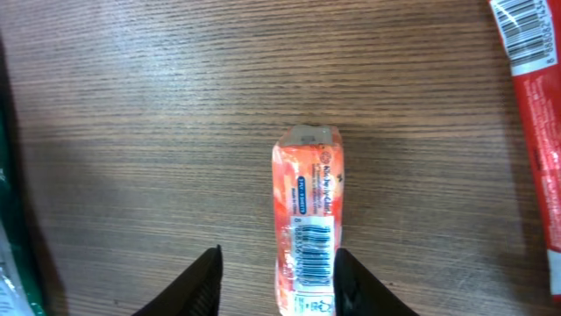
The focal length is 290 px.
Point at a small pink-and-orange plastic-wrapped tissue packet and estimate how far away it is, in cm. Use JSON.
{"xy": [308, 171], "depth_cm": 9.8}
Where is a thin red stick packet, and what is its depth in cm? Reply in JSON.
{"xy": [527, 17], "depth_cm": 11.0}
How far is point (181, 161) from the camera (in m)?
0.173
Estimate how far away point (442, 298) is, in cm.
15.7
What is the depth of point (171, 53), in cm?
15.7
